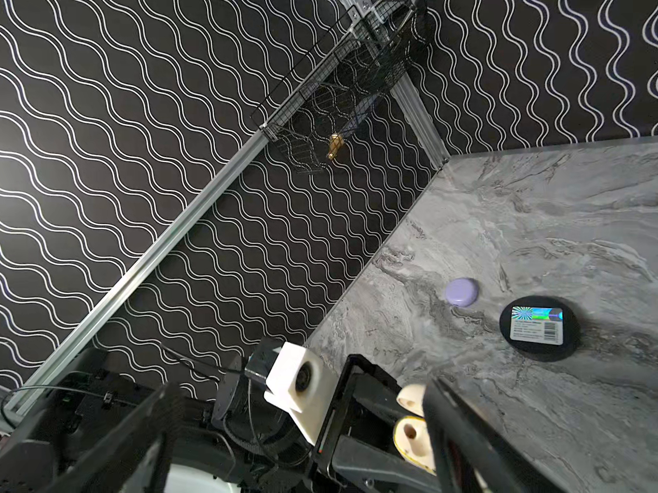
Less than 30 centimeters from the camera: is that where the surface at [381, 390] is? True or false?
True.

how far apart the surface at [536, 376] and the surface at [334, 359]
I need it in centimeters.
About 33.6 centimeters.

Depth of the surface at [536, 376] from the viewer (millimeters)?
About 376 millimeters.

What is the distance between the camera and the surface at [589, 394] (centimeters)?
About 34.0 centimeters.

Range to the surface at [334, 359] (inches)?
About 23.2 inches.

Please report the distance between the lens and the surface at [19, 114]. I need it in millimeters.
About 382 millimeters.

